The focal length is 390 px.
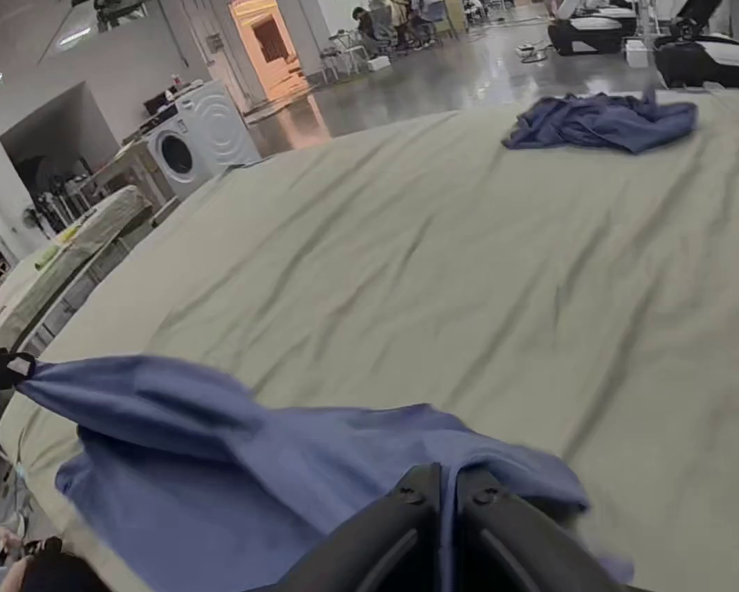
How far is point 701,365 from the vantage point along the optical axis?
9.31 inches

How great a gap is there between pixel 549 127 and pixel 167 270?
33.55 inches

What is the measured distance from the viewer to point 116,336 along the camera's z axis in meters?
0.706

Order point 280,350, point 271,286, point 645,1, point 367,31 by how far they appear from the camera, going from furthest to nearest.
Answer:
1. point 367,31
2. point 645,1
3. point 271,286
4. point 280,350

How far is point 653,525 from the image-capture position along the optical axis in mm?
178

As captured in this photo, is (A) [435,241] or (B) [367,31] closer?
(A) [435,241]

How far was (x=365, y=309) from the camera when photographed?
0.459 metres

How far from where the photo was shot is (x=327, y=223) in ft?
2.213

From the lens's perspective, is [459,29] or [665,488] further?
[459,29]

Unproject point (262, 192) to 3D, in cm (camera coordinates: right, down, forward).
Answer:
(-28.4, -26.7, 99.2)

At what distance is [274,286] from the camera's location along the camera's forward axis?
1.902ft

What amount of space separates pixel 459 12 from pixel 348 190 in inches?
278.84

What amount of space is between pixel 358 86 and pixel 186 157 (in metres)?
3.013

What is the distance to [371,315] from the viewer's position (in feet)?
1.463

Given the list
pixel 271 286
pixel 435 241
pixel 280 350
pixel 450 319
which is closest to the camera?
pixel 450 319

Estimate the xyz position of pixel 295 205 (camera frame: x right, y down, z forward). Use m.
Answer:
(-0.159, -0.187, 0.811)

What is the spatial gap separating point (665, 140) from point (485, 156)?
1.070ft

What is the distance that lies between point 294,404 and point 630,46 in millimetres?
3557

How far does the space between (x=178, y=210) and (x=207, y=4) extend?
803.8cm

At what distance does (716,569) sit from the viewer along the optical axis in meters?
0.135

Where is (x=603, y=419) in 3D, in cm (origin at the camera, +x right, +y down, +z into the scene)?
(17.4, 9.5, 25.0)

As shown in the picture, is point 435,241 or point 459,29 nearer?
point 435,241

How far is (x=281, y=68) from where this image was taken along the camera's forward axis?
7108 millimetres
